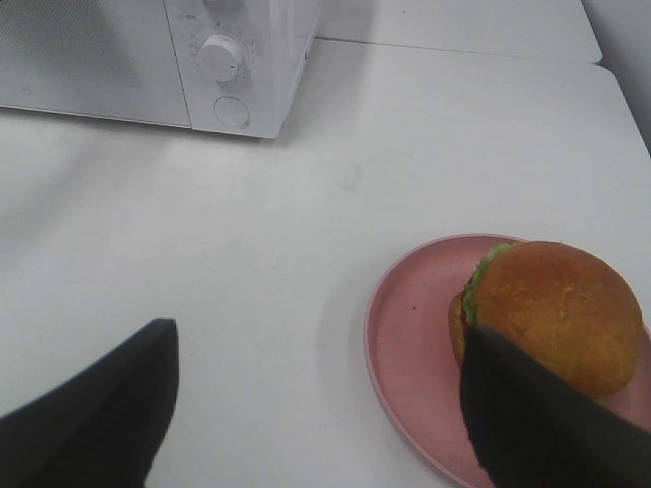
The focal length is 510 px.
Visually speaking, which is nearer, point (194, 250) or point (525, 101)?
point (194, 250)

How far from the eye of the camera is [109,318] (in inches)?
15.86

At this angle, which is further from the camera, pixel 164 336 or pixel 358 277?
pixel 358 277

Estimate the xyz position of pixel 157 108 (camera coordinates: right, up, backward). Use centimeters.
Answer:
(-17.2, 11.9, -52.3)

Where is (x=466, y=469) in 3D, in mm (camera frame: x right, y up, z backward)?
(87, -152, -318)

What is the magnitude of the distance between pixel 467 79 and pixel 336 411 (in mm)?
447

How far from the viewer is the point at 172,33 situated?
1.494 feet

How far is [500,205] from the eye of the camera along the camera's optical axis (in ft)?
1.600

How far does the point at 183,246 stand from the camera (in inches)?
17.78

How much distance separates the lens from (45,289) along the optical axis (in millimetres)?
421

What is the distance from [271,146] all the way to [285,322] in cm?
21.6

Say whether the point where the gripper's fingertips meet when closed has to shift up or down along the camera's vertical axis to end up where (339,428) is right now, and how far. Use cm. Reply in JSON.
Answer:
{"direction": "down", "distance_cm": 10.7}

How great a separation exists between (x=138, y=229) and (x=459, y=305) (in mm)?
288

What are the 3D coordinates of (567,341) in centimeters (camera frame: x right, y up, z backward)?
(13.9, -6.7, -29.5)

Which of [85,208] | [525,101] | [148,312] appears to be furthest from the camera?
[525,101]

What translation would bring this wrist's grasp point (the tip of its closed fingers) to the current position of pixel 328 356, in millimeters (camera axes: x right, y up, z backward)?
(2, -68, -262)

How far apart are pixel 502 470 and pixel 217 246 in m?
0.376

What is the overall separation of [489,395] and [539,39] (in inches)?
27.79

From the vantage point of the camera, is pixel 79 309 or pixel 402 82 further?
pixel 402 82

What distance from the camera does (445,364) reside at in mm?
371

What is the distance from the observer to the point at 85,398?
8.0 cm

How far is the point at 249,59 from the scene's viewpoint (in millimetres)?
463

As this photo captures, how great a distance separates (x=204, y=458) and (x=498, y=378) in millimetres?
286

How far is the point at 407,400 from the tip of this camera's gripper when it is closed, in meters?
0.253

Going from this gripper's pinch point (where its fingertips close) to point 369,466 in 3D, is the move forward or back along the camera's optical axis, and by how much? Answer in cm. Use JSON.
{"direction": "forward", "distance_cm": 21.0}

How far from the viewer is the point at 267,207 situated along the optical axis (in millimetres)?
484

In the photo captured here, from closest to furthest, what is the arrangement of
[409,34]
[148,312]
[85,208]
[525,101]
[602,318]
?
1. [602,318]
2. [148,312]
3. [85,208]
4. [525,101]
5. [409,34]
